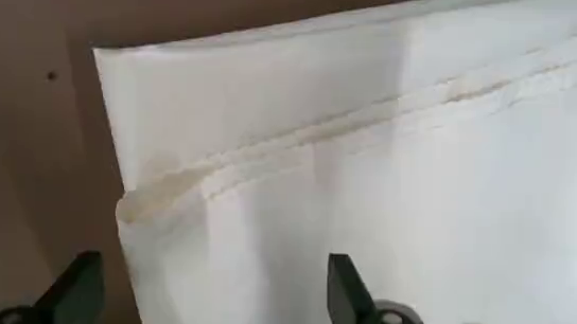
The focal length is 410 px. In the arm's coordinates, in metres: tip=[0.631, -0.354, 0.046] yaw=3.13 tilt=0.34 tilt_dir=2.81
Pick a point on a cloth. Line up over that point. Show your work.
Cloth: pixel (399, 138)
Where the gripper would land: (197, 220)
Offset right in the picture ≈ 0.108 m
Offset up in the picture ≈ 0.030 m
Picture right, in the arm's axes = (cos(yaw), sin(yaw)) = (cos(3.13), sin(3.13)) = (-1.000, 0.012)
Picture up, in the arm's axes = (-sin(yaw), cos(yaw)) = (-0.012, -1.000)
Move = offset right × picture right + offset up × picture up = 0.108 × (-1.000, 0.012) + 0.030 × (-0.012, -1.000) = (-0.108, -0.029) m
New position = tip + move = (0.631, -0.354) + (-0.108, -0.029) = (0.523, -0.383) m
Length of the move = √((-0.108)² + (-0.029)²) = 0.112 m
Lined up before the move (within 0.02 m)? 0.112 ≥ 0.02, so no
